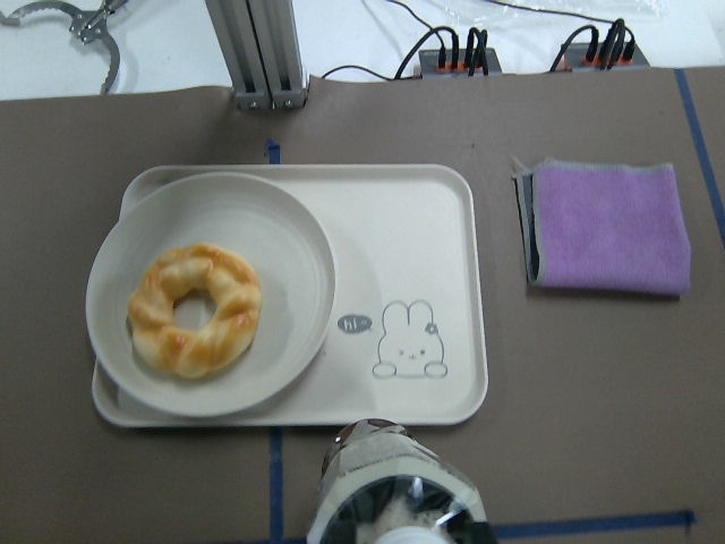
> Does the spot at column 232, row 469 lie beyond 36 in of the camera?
Nope.
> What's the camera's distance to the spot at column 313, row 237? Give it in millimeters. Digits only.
440
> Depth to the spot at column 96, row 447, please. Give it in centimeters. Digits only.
40.1
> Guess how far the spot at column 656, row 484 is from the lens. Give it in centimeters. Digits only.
39.3
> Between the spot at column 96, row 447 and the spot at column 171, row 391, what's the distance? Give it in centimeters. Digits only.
7.1
